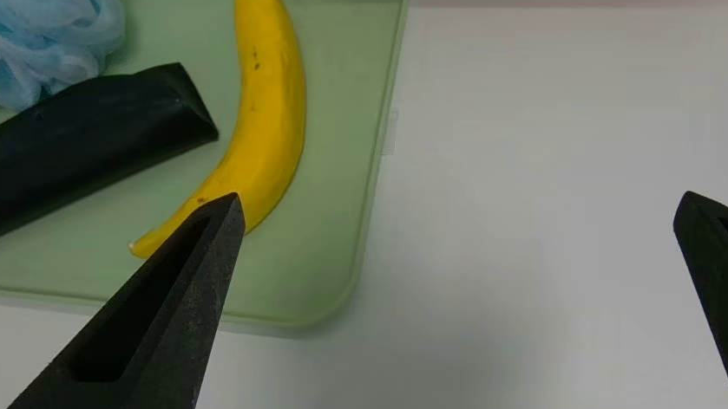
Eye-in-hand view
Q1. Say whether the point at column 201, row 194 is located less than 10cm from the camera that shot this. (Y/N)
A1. N.

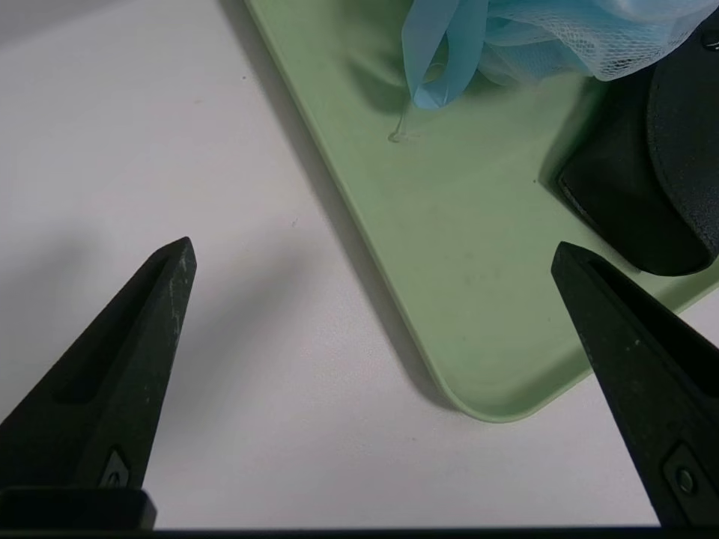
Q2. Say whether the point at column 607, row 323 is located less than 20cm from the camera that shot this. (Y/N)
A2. Y.

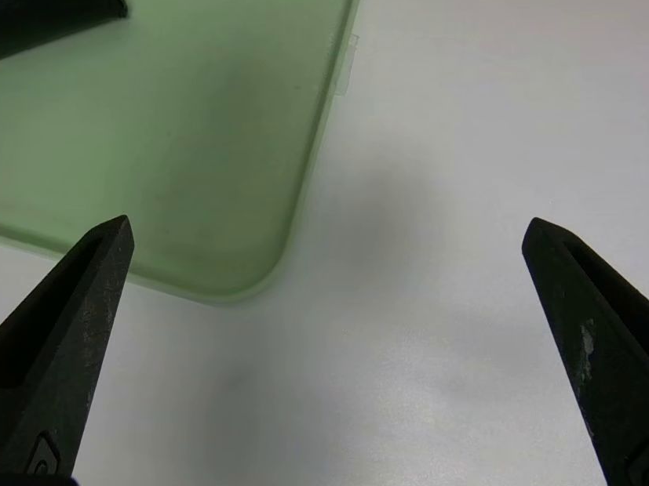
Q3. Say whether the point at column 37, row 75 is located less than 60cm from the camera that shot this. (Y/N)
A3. Y.

